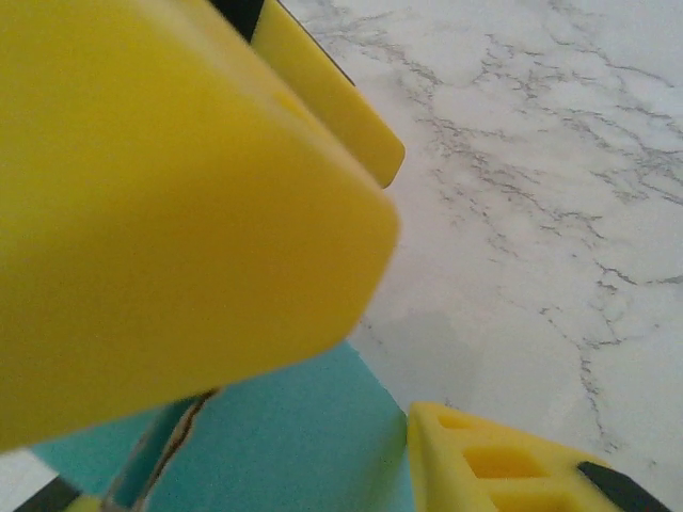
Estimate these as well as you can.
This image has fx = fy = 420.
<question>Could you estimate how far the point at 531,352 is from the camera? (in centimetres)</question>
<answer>15.4 centimetres</answer>
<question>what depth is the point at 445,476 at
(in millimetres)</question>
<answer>63 millimetres</answer>
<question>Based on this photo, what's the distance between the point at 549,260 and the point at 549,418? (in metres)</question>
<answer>0.064 metres</answer>
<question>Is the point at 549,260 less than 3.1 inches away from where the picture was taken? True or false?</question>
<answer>false</answer>
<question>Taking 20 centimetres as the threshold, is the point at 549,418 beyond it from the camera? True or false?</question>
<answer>false</answer>
